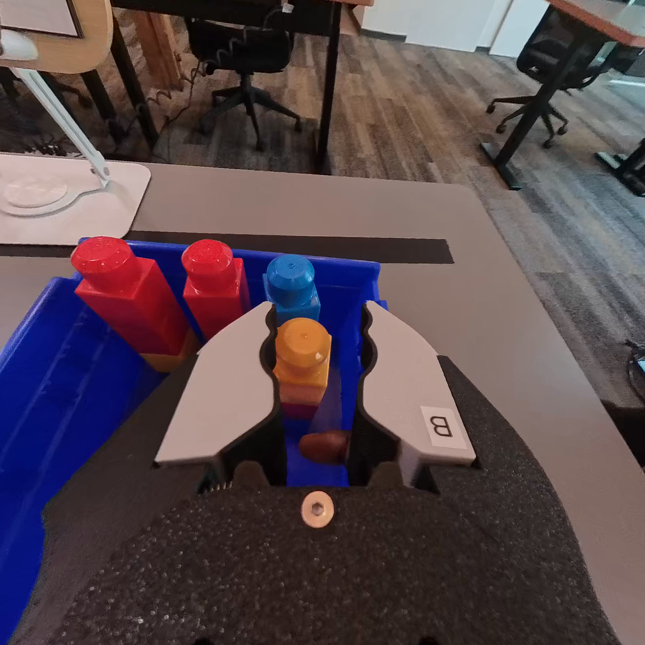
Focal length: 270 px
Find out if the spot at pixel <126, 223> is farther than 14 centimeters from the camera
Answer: yep
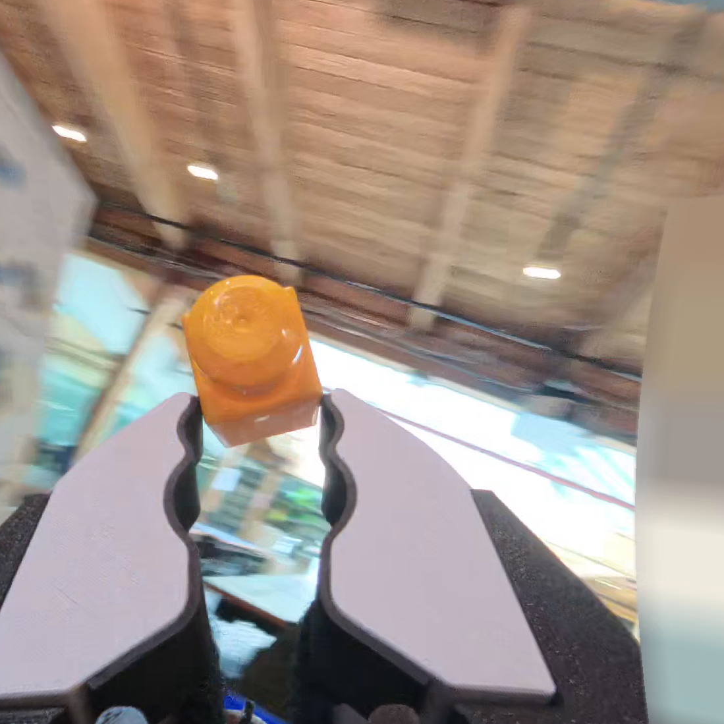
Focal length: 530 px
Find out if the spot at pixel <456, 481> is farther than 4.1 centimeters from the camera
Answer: yep
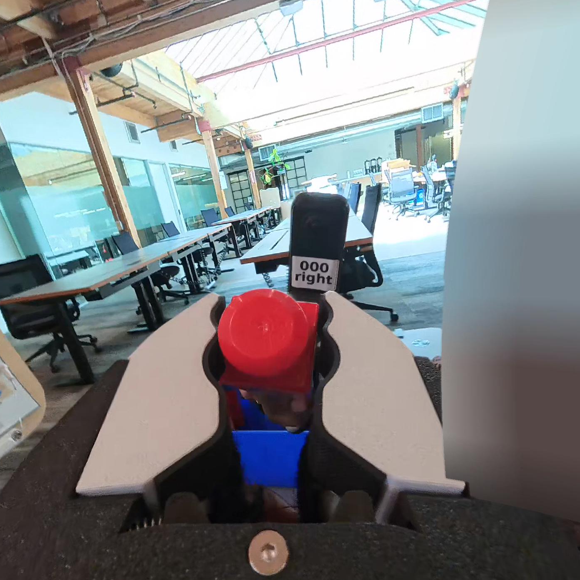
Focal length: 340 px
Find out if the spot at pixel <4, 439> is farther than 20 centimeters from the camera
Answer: yep
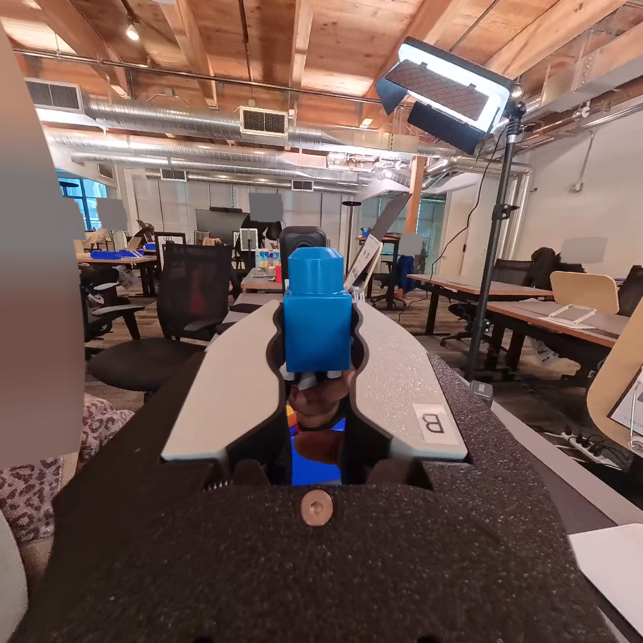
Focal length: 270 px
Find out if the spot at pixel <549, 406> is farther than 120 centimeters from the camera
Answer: yep
